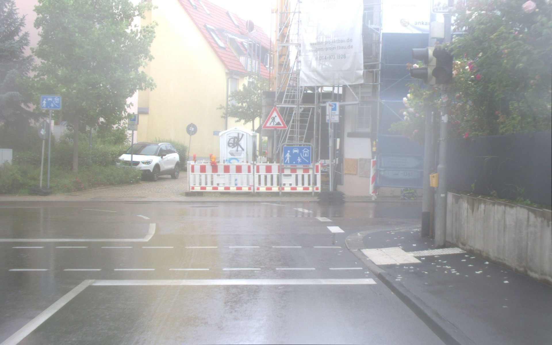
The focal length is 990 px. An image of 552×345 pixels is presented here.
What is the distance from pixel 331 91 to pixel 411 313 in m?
23.2

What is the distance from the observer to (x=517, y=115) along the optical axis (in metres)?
14.4

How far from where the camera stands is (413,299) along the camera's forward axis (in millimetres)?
10075

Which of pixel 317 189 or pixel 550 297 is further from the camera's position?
pixel 317 189

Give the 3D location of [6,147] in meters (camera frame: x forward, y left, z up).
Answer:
(40.72, 11.06, 0.87)

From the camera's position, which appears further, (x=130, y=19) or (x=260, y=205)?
(x=130, y=19)

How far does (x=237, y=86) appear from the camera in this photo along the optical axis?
189 feet

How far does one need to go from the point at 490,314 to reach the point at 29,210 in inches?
1034

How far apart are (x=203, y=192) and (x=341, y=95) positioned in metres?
5.48

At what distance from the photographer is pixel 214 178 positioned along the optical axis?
120 ft

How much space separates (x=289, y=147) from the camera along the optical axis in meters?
36.1

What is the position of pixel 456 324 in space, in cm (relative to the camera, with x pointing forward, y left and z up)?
(840, -156, -132)

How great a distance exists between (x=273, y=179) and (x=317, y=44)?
4645 millimetres

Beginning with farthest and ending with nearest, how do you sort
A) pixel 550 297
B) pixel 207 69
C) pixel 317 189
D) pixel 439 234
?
pixel 207 69
pixel 317 189
pixel 439 234
pixel 550 297

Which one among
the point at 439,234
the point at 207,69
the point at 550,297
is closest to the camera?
the point at 550,297

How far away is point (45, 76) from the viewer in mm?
35182

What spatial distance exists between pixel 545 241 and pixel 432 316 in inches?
89.4

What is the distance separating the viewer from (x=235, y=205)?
3185 centimetres

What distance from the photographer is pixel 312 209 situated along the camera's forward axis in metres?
26.0

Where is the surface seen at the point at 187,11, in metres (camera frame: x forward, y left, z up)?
(57.73, 5.10, 9.17)

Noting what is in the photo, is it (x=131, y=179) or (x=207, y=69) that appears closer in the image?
(x=131, y=179)

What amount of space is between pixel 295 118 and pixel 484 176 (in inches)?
883

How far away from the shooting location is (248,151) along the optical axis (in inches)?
1291
